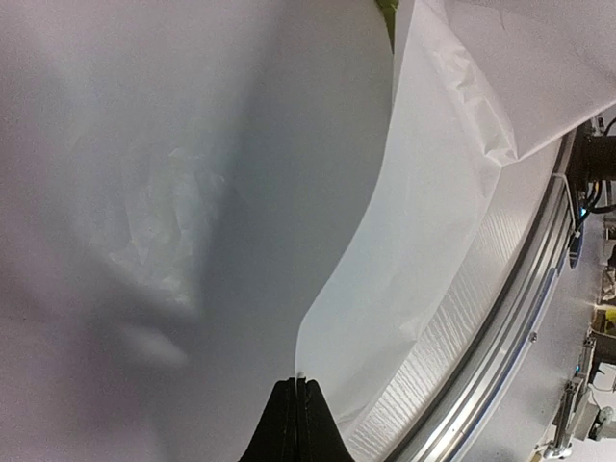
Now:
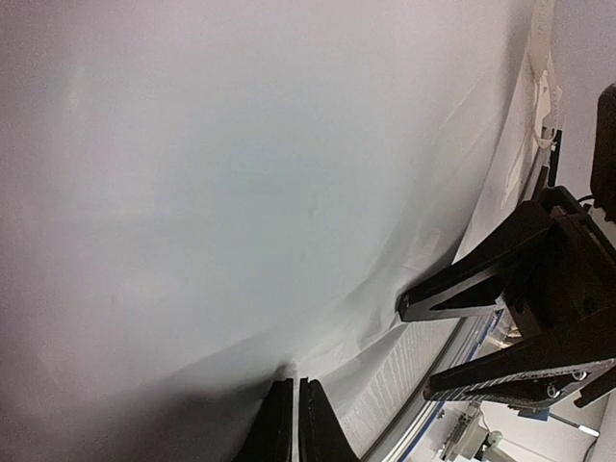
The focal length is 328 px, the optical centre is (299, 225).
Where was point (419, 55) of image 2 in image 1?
[406, 13]
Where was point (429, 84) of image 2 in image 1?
[420, 29]
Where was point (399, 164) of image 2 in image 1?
[412, 74]
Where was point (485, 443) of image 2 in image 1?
[596, 421]
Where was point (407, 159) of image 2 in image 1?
[417, 72]
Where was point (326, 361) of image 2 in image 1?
[397, 202]
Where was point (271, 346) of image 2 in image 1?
[354, 168]
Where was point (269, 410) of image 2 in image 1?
on the gripper
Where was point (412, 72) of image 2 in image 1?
[404, 23]
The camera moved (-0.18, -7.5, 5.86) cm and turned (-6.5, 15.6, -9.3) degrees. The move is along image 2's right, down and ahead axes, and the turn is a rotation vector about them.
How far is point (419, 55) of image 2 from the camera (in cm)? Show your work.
Match in image 1: (406, 13)
Lens distortion: too large to triangulate
Depth by eye ~ 10.1 cm
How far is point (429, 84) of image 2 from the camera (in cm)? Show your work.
Match in image 1: (420, 29)
Lens distortion: too large to triangulate
Depth by eye ~ 11.1 cm
